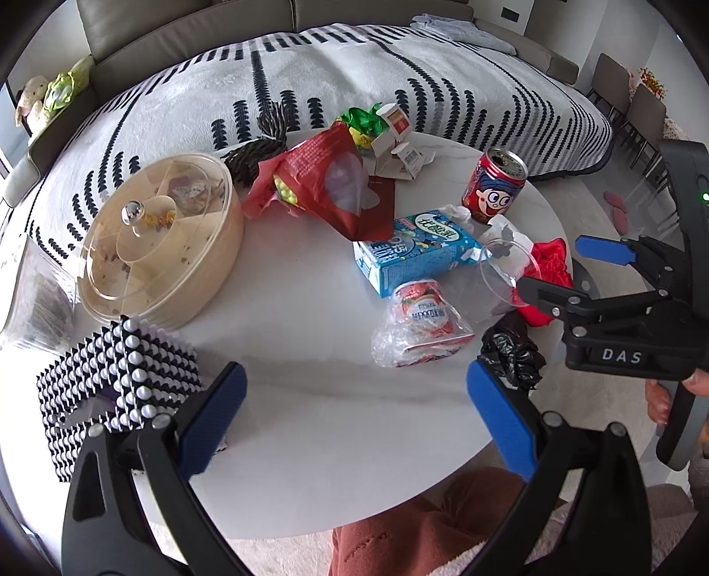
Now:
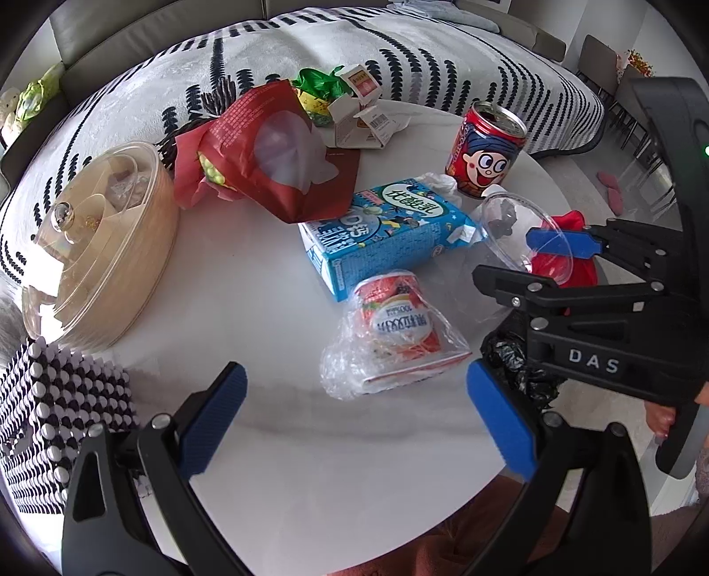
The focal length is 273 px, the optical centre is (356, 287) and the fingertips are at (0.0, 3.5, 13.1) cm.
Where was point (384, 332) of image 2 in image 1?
[417, 319]
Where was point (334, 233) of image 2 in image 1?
[383, 249]
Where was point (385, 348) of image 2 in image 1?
[419, 328]
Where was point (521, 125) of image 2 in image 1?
[525, 165]
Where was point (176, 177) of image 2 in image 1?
[250, 192]
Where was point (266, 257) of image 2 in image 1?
[322, 262]
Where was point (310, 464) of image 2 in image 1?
[354, 421]
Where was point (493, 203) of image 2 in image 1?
[496, 230]
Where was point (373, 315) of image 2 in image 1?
[409, 308]
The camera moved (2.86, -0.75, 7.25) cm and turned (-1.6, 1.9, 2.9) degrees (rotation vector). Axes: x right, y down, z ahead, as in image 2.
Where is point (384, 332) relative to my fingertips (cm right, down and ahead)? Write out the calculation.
In image 1: (417, 319)
Lens distortion: too large to triangulate
Depth: about 14.6 cm
Right of the camera = (x - centre x) * depth / focal length = (384 - 356) * 14.6 / 273 = 1.5 cm
Down from the camera = (y - centre y) * depth / focal length = (332 - 287) * 14.6 / 273 = 2.4 cm
From the fingertips = (right, down, depth) - fingertips = (1.5, 2.4, 14.6) - (0.0, 3.5, 13.1) = (1.5, -1.1, 1.5) cm
Between the fingers? no
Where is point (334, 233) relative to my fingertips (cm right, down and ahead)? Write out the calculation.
In image 1: (383, 249)
Lens distortion: small
Corrected for the turn = (383, 249) rotated by (1.6, -1.9, -2.9) degrees = (372, 240)
Disparity in x = 372 - 334 = 38 px
Pixels from centre = 372 - 356 = 16 px
Depth = (focal length * move right - pixels from centre * move ahead) / disparity = (273 * 2.86 - 16 * 7.25) / 38 = (780.78 - 116) / 38 = 664.78 / 38 = 17.5 cm
Right of the camera = (x - centre x) * depth / focal length = (334 - 356) * 17.5 / 273 = -1.4 cm
Down from the camera = (y - centre y) * depth / focal length = (233 - 287) * 17.5 / 273 = -3.5 cm
From the fingertips = (right, down, depth) - fingertips = (-1.4, -3.5, 17.5) - (0.0, 3.5, 13.1) = (-1.4, -7.0, 4.4) cm
Between the fingers? no
